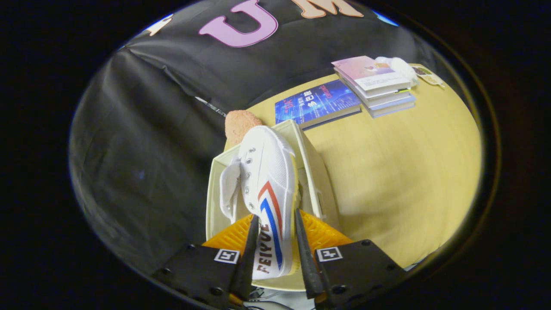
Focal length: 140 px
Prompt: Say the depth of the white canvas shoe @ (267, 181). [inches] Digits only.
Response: 5.5

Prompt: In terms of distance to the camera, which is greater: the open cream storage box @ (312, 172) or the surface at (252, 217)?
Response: open cream storage box @ (312, 172)

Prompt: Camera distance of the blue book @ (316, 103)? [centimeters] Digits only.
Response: 38.3

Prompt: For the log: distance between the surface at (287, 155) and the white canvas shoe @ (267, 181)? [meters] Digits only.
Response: 0.039

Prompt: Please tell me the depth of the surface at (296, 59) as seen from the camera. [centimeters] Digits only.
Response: 49.6

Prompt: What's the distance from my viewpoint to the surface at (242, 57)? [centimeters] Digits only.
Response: 47.3

